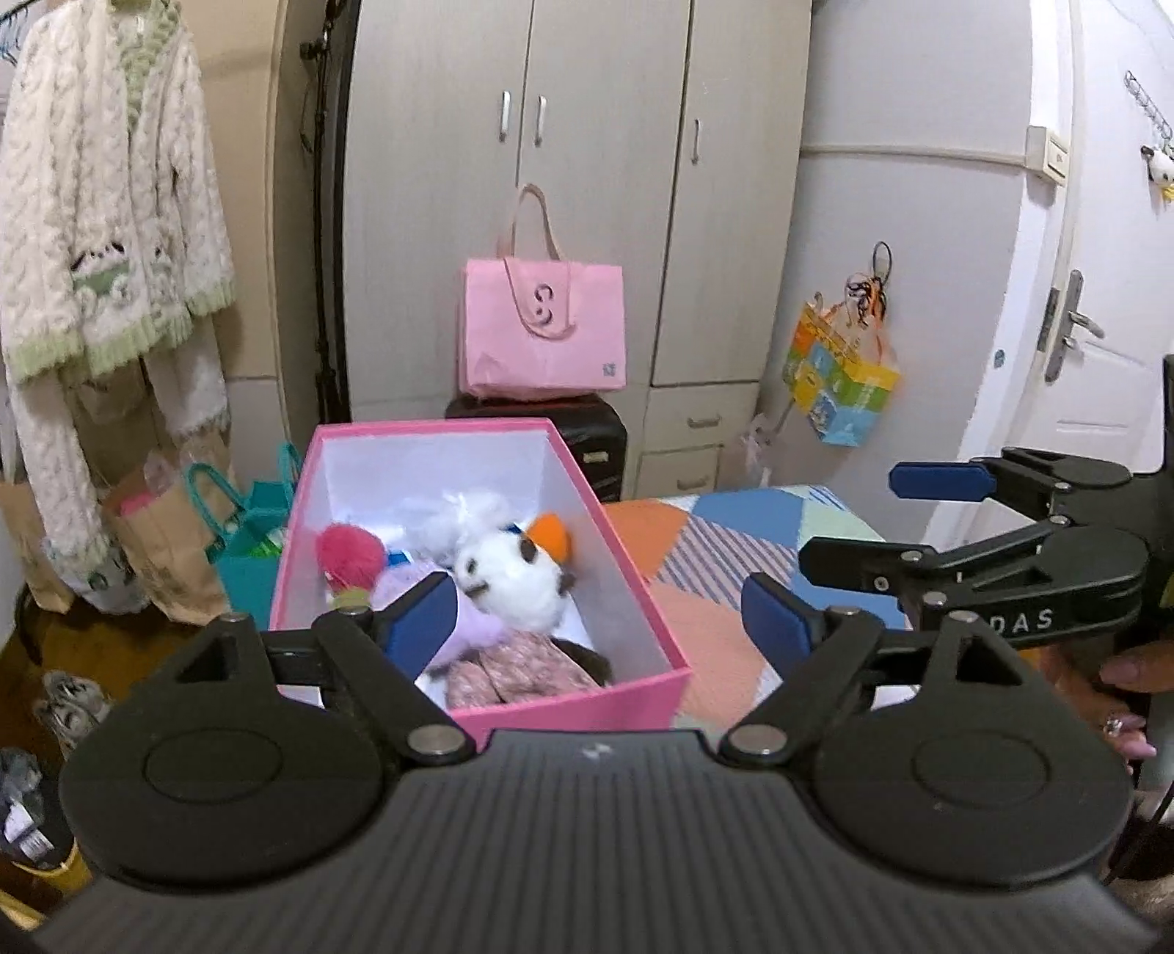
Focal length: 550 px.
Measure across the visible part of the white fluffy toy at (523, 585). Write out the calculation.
Physical size ~ 8.4 cm
Opposite edges: (461, 547), (563, 609)
Size in the image = sqrt((563 - 461)**2 + (609 - 547)**2) = 119 px
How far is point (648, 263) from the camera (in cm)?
117.1
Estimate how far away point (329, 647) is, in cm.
8.1
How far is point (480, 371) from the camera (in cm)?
100.1
